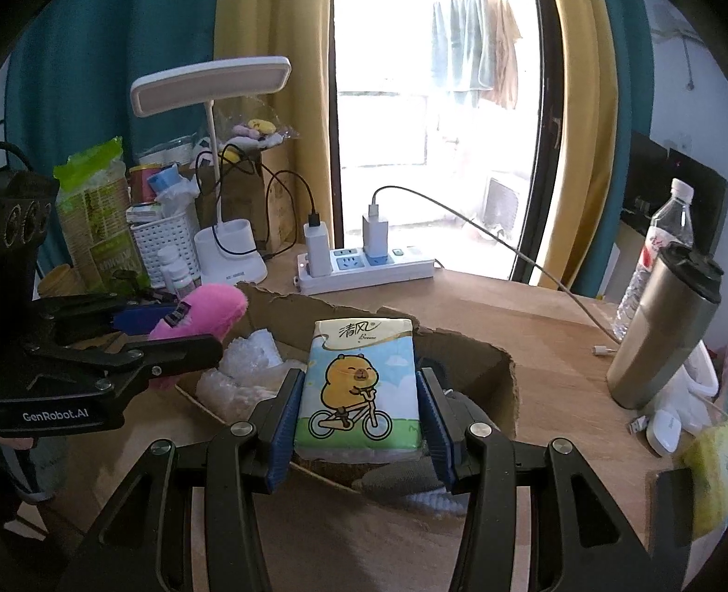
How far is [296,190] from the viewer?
497 millimetres

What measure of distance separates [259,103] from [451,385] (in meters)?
0.512

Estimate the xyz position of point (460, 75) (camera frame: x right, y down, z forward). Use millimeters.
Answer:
(519, -1179, 1129)

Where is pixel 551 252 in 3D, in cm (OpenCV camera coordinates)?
(59.4, -13.9, 75.8)

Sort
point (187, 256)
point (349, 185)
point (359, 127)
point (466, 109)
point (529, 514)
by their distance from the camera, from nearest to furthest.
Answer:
point (529, 514) → point (187, 256) → point (466, 109) → point (359, 127) → point (349, 185)

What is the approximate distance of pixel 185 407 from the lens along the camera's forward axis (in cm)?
22.4

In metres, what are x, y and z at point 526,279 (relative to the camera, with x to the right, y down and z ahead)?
(0.747, -0.078, 1.162)

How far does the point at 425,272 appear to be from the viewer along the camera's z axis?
0.395m

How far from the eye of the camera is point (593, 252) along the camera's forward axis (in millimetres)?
726

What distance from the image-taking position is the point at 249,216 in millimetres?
419

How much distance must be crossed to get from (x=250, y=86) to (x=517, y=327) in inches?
15.49

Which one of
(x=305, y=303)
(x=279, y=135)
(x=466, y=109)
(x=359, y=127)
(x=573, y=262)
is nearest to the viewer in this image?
(x=305, y=303)

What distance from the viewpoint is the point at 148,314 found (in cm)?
14.2

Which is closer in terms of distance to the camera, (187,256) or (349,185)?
(187,256)

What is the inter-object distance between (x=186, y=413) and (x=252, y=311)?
12.7 cm

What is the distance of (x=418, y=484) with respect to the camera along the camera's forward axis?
0.383 feet

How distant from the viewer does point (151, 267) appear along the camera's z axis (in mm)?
360

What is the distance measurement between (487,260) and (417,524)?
71.24 inches

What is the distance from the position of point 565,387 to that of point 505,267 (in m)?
1.544

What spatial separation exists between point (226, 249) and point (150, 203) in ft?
0.489

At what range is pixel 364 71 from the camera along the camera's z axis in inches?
53.94

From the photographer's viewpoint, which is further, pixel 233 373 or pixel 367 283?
pixel 367 283

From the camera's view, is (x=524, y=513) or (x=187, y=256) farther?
(x=187, y=256)
